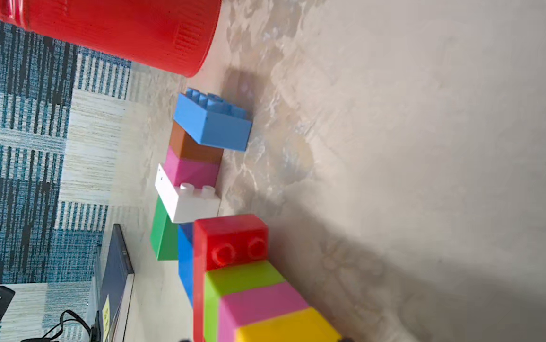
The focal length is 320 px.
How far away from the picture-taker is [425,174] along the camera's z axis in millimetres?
107

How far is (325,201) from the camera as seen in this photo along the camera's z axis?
144mm

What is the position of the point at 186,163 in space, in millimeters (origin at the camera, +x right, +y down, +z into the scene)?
(-62, -5, 226)

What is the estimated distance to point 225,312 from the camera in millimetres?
114

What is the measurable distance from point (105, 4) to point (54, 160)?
0.622 metres

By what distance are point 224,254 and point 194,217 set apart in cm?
8.9

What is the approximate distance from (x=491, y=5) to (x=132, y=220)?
49.9 cm

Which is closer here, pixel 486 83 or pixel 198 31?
pixel 486 83

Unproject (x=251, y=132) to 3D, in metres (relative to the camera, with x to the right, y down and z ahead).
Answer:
(-0.014, -0.023, 0.207)

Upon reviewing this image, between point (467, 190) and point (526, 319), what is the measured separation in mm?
33

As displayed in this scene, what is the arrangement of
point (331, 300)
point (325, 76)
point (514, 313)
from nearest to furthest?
point (514, 313)
point (331, 300)
point (325, 76)

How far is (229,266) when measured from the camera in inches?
5.63

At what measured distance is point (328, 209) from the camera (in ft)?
0.466

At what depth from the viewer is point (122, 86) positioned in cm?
74.9

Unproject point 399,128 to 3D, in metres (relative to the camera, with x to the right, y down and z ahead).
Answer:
(0.046, -0.014, 0.118)

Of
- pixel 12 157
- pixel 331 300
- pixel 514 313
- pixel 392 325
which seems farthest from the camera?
pixel 12 157

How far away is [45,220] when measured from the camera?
2.474 ft

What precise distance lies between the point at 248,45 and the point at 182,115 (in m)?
0.065

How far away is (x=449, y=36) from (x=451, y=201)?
5.0 cm

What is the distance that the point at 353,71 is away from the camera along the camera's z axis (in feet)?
0.460

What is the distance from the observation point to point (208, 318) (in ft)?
0.443

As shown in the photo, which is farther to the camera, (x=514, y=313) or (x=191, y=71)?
(x=191, y=71)

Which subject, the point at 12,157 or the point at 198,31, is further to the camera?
the point at 12,157
